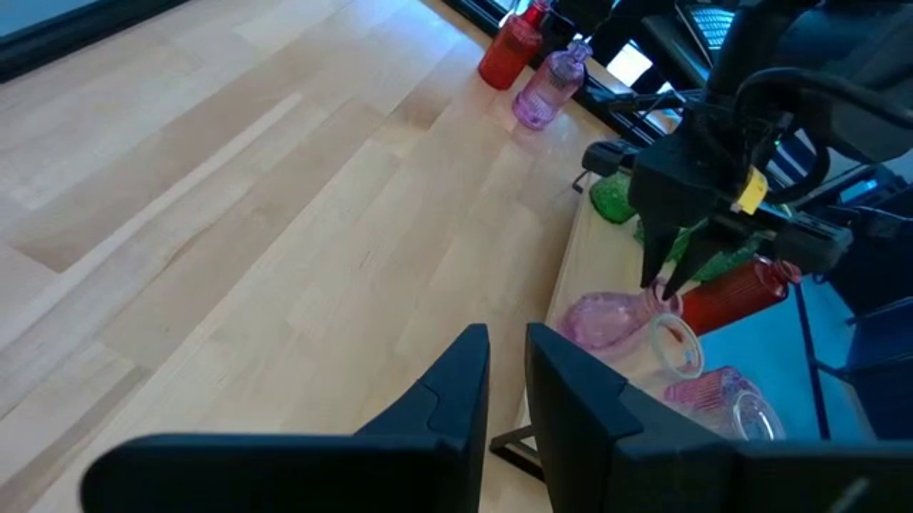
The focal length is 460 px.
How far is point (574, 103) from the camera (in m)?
0.779
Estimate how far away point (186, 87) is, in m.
0.443
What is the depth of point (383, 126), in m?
0.543
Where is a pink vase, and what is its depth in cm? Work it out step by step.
Pixel: (607, 314)
Endpoints: (615, 292), (624, 338)
Apparent size = sqrt((624 - 615)**2 + (338 - 292)**2) = 47 px
Physical size ~ 4.1 cm
Depth = focal length * physical size / apparent size = 460 * 4.1 / 47 = 40.1 cm
